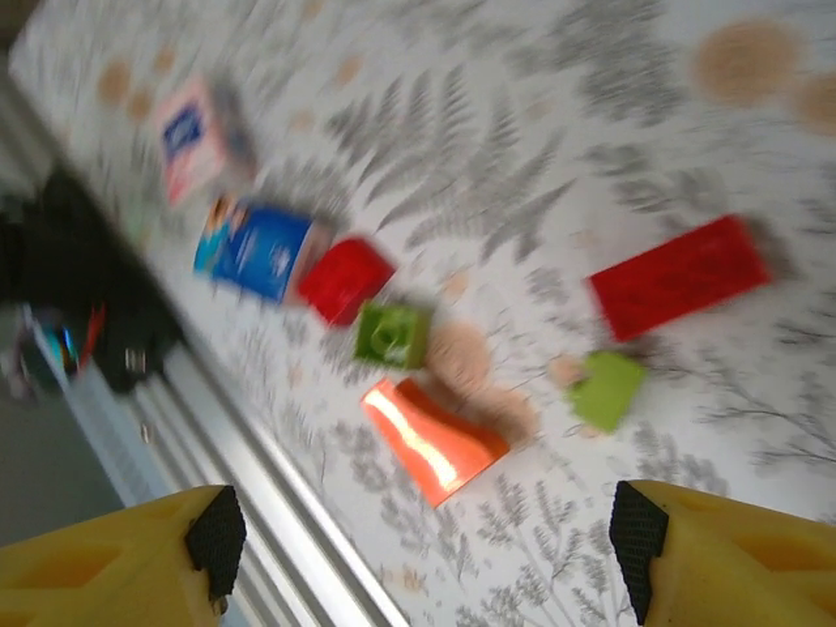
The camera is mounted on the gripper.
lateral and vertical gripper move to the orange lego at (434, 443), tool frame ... right 0.6cm and down 8.3cm
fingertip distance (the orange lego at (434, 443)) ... 14.6cm
